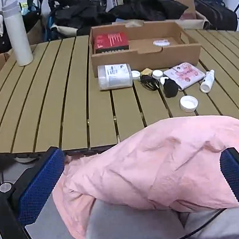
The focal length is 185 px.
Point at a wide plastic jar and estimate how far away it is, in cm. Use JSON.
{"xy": [114, 77], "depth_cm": 42.7}
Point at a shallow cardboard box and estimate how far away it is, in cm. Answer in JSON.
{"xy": [143, 54], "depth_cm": 47.5}
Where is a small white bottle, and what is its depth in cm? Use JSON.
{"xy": [207, 81], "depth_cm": 44.3}
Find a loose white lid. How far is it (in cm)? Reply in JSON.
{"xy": [188, 103], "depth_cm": 40.2}
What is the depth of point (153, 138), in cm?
26.2
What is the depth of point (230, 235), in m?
0.196
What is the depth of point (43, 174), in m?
0.077
